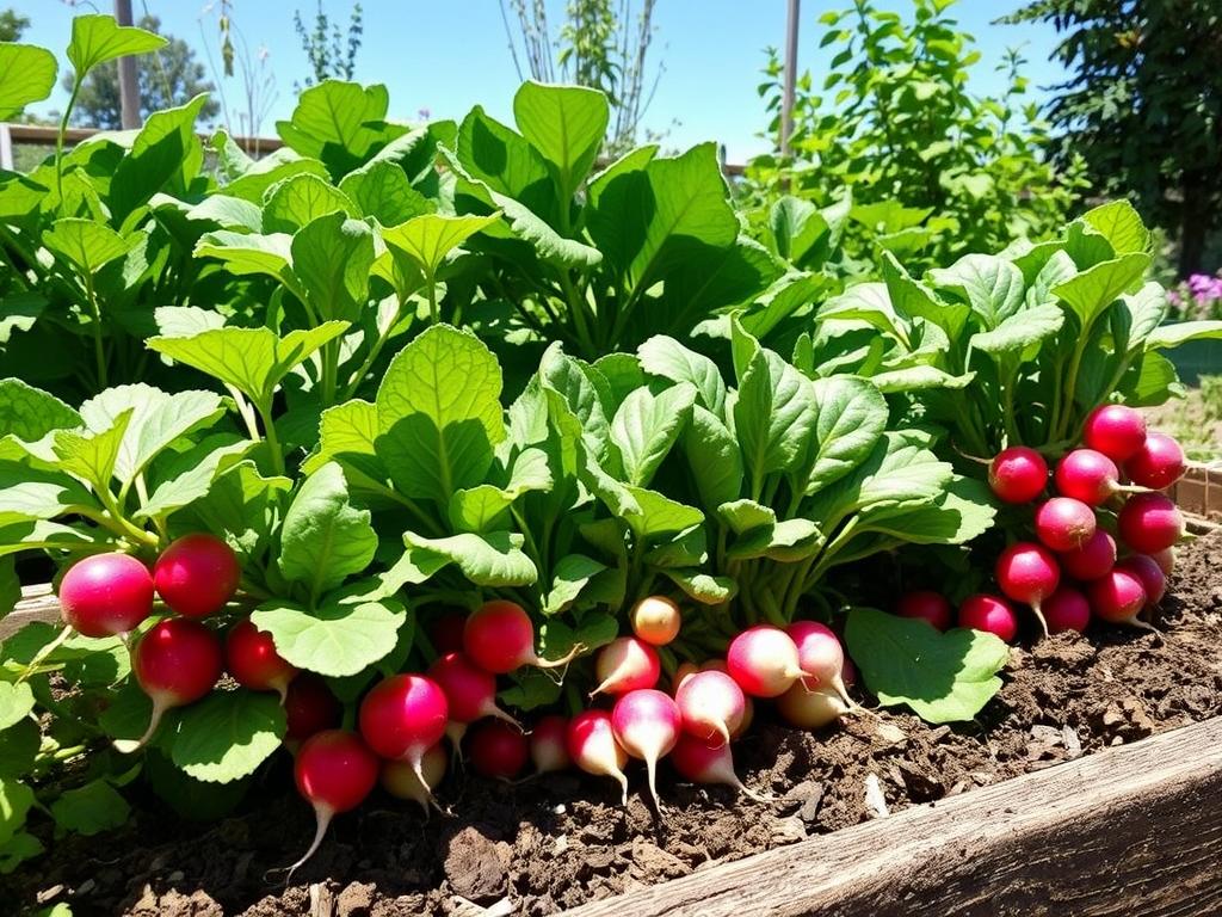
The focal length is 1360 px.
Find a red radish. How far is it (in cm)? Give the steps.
Pixel: (333, 779)
Endpoints: (291, 875), (349, 732)
Apparent size = sqrt((349 - 291)^2 + (875 - 732)^2) = 154 px
Real size: about 6.7 cm
Depth = focal length * real size / apparent size = 1360 * 6.7 / 154 = 59.2 cm
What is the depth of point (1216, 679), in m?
0.74
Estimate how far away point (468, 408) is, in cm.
61.2
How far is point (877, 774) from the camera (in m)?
0.65
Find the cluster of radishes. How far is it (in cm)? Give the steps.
Pixel: (1079, 531)
Endpoints: (981, 629), (1174, 442)
Apparent size = sqrt((1174 - 981)^2 + (629 - 442)^2) = 269 px
Real size: about 15.2 cm
Depth = focal length * real size / apparent size = 1360 * 15.2 / 269 = 76.8 cm
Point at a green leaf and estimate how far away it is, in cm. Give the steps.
Pixel: (925, 664)
Endpoints: (845, 639), (1000, 688)
Apparent size = sqrt((1000 - 845)^2 + (688 - 639)^2) = 163 px
Real size: about 8.5 cm
Depth = focal length * real size / apparent size = 1360 * 8.5 / 163 = 70.9 cm
